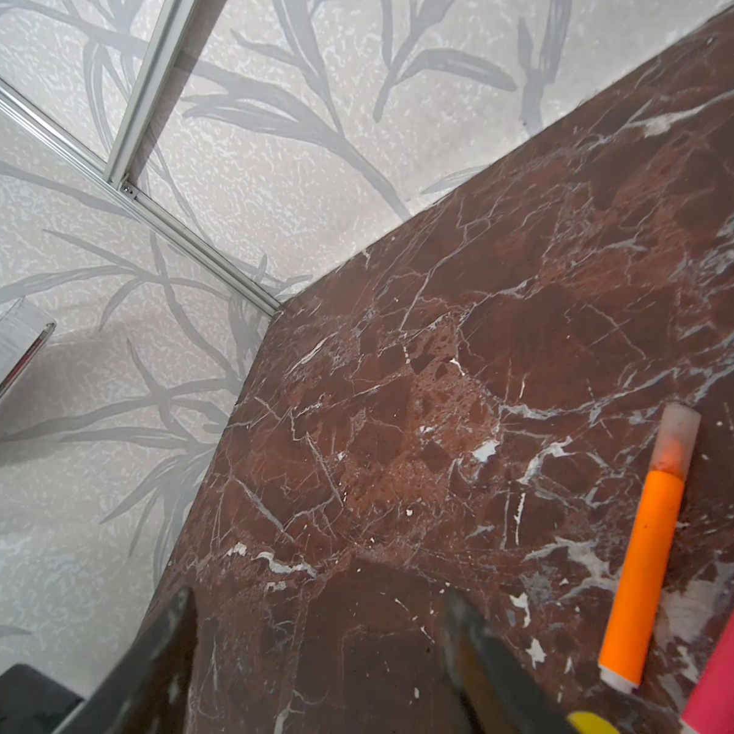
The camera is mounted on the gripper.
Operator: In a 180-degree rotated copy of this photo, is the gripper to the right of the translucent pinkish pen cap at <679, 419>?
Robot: yes
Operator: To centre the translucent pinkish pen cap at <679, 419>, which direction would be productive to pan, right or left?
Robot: right
